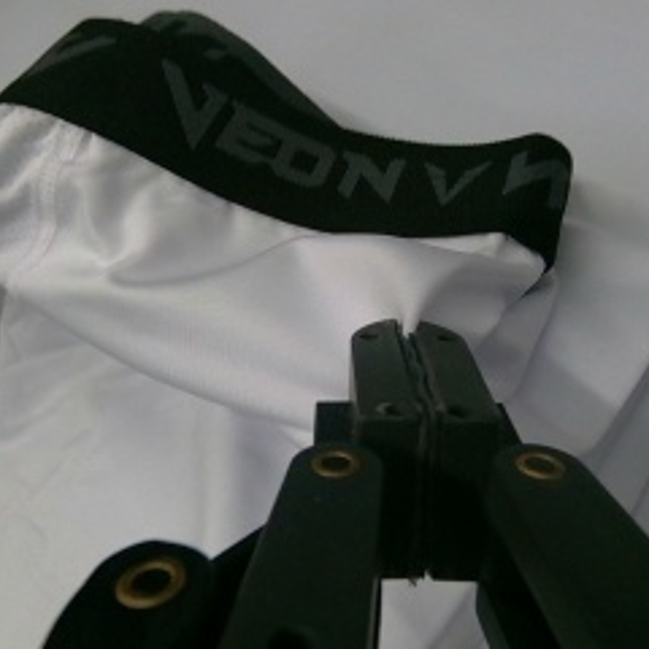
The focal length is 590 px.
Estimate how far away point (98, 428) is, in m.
0.202
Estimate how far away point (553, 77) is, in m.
0.191
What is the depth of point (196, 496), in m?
0.173
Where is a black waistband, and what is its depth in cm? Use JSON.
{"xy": [125, 79], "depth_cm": 14.0}
